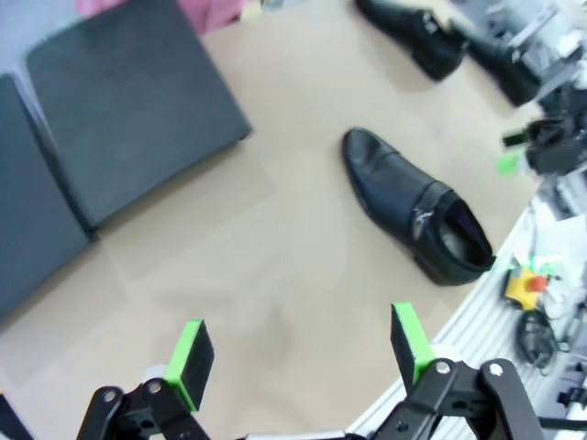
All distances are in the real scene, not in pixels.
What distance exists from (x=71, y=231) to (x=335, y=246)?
320 mm

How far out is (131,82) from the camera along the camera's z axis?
326mm

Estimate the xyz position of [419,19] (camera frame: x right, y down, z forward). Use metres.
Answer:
(0.223, -0.368, 0.487)

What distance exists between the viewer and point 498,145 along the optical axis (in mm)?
576

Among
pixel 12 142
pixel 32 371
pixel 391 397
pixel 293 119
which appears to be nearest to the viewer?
pixel 12 142

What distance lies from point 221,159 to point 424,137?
33.6cm

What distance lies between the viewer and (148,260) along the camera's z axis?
1.216 feet

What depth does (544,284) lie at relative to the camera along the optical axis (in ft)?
1.861

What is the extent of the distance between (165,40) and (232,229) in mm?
252

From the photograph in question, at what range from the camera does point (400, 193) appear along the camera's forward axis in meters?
0.414

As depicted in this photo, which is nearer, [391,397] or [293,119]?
[293,119]

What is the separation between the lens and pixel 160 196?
393 millimetres

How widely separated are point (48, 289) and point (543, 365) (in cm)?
98.8

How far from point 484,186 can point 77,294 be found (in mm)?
657

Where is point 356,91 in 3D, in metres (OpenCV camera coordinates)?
(0.101, -0.220, 0.511)

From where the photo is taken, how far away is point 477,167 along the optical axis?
54.1cm

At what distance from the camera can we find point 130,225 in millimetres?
375

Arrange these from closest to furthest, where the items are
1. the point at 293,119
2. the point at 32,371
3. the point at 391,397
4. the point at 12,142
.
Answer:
the point at 12,142 → the point at 32,371 → the point at 293,119 → the point at 391,397

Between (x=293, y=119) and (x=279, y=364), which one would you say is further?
(x=293, y=119)

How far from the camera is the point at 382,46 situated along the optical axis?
560 millimetres

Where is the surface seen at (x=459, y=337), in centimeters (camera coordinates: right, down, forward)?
(34.1, 23.3, 60.3)

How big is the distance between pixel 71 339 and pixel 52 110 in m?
0.269
